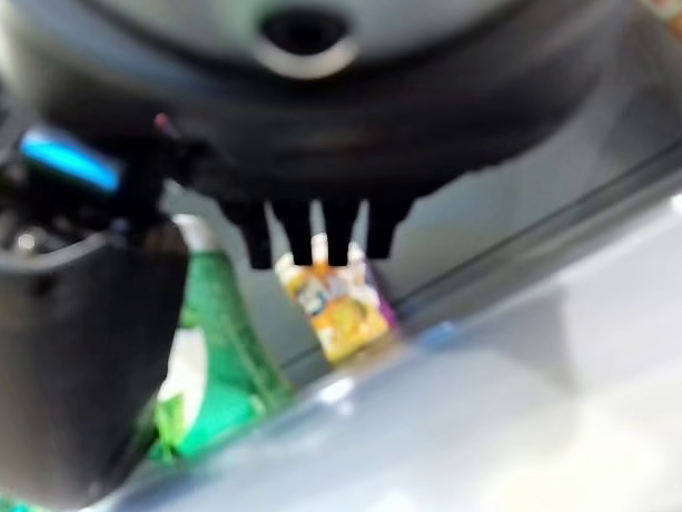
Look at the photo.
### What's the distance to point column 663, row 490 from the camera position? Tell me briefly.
I'd estimate 4.5 centimeters.

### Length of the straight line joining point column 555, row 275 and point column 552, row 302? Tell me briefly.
0.5 centimeters

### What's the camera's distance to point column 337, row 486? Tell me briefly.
About 6.8 centimeters from the camera.

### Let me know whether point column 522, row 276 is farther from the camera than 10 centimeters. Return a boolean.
False

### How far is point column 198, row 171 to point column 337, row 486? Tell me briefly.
About 6.8 centimeters apart.

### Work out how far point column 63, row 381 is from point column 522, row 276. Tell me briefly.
9.4 centimeters or so.

